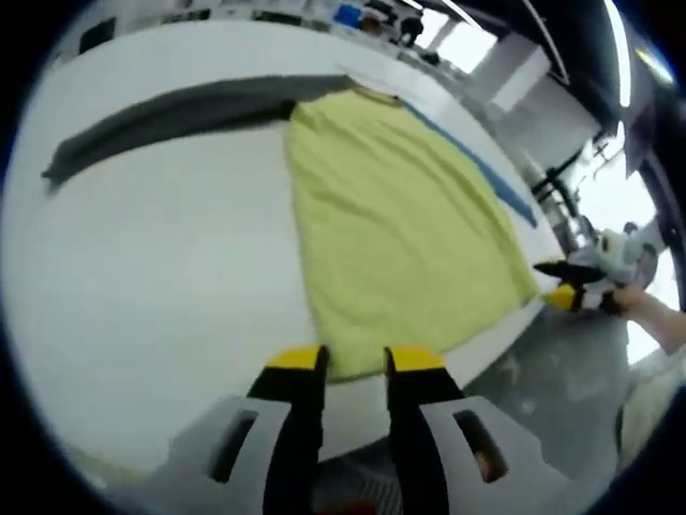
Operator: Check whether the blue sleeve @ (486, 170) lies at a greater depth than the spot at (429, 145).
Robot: yes
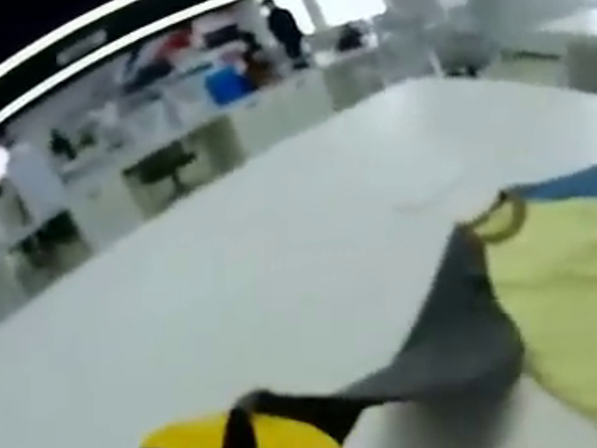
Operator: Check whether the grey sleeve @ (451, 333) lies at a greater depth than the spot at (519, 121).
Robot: no
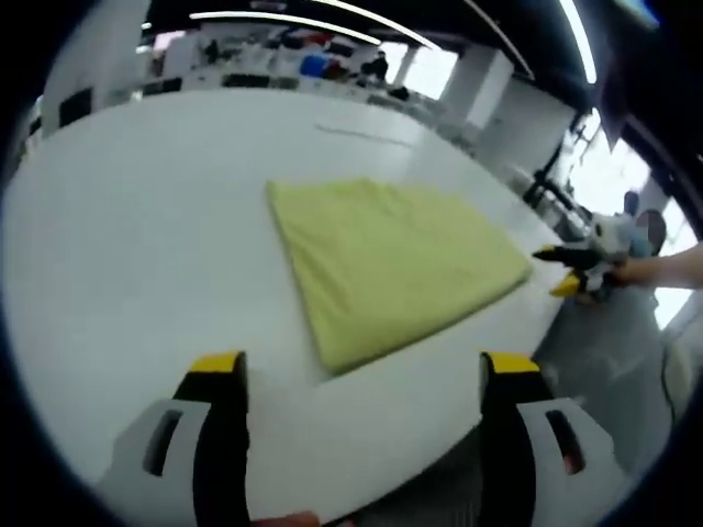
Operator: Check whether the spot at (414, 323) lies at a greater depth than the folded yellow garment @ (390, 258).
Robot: no
